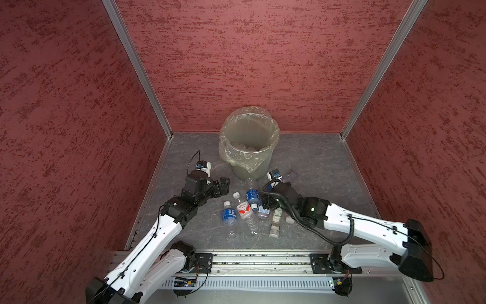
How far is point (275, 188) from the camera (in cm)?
58.9
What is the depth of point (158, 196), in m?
0.959
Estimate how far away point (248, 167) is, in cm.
81.4
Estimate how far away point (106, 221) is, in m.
0.731
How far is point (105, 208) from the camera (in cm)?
72.5
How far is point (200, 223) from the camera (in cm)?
87.0
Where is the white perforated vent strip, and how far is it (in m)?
(201, 284), 0.712 m
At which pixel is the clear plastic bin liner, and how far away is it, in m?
(247, 134), 1.024 m
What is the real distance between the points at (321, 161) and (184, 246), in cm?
84.6
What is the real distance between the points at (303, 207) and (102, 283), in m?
0.533
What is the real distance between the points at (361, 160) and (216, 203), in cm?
88.4
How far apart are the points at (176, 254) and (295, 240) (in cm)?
50.0
